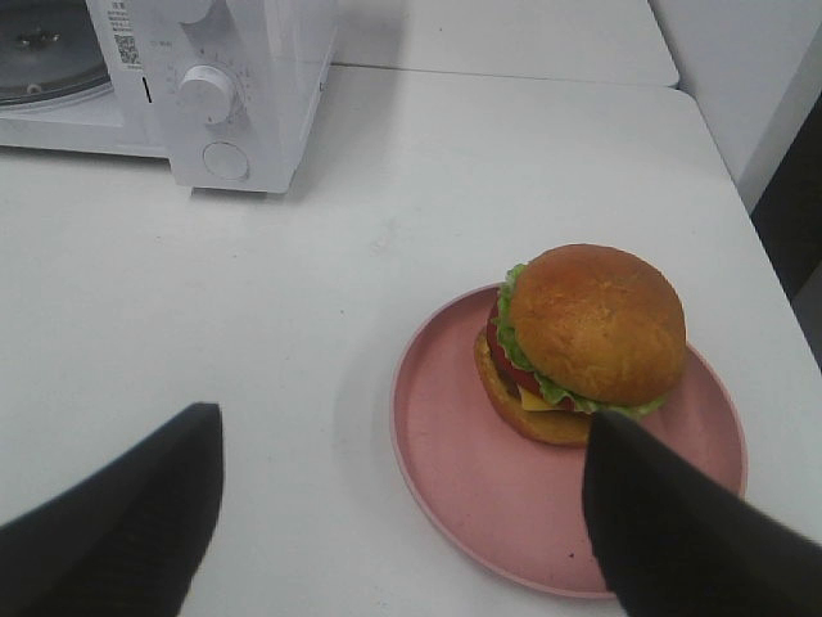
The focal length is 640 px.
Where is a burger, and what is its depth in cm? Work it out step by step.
Location: (585, 337)
Endpoints: (484, 389), (675, 293)
Span in the image = √((675 - 484)² + (389 - 293)²) = 214 px
True span ≈ 12.2 cm
Depth = focal length · true span / span in the image = 640 · 12.2 / 214 = 36.5 cm
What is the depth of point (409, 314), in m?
0.456
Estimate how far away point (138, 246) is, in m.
0.496
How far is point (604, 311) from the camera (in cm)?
33.7
